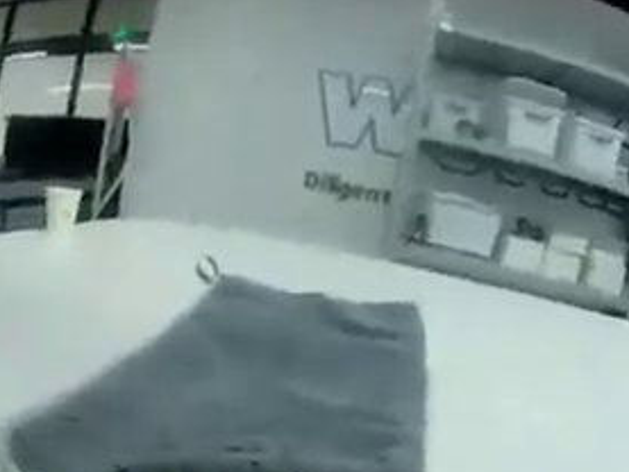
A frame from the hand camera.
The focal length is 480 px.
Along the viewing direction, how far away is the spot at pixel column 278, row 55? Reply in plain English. Its depth is about 280 cm.
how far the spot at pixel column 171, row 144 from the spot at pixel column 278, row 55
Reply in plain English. Around 84 cm.
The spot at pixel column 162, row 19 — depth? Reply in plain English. Depth: 275 cm.
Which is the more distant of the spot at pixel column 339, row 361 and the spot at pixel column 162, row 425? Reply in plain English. Looks like the spot at pixel column 339, row 361.
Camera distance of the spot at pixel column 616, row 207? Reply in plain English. Maybe 260 cm.
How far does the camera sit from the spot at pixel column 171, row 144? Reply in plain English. It's about 283 cm away.
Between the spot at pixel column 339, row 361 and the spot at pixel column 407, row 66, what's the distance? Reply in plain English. Roughly 268 cm in a straight line.
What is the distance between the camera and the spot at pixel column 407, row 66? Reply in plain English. It's roughly 274 cm from the lens.
